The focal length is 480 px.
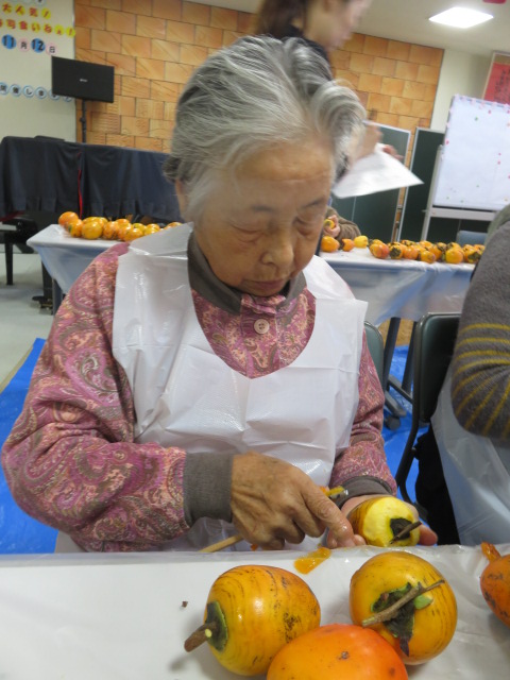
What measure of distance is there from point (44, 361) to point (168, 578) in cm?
46

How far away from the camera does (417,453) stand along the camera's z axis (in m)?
1.42

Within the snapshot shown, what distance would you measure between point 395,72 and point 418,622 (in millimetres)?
8998

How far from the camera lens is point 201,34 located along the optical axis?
710 centimetres

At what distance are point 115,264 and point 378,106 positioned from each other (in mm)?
8307

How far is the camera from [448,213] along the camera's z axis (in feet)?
19.8

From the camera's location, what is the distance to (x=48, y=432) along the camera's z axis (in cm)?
81

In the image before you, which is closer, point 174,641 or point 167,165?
point 174,641

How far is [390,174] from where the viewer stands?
1047 millimetres

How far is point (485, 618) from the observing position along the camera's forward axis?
0.64 metres

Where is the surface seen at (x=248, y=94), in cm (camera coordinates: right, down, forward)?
(-1, -38, 75)

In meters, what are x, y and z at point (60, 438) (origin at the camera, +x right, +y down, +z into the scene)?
(-0.33, 0.16, 0.81)

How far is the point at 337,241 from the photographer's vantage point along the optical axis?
307 cm

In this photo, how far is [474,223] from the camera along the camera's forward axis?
647 centimetres

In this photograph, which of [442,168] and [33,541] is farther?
[442,168]

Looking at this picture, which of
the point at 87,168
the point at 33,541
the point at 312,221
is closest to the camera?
the point at 312,221

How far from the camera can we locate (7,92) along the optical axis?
6.87m

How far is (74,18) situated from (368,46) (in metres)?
4.40

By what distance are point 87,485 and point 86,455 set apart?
47 millimetres

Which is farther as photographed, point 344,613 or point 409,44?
point 409,44

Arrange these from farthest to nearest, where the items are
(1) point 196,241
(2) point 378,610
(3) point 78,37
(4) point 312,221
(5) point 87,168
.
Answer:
(3) point 78,37
(5) point 87,168
(1) point 196,241
(4) point 312,221
(2) point 378,610

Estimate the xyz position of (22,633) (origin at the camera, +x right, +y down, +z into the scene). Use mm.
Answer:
(-266, 336, 553)

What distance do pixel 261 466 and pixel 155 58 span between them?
7.73 metres
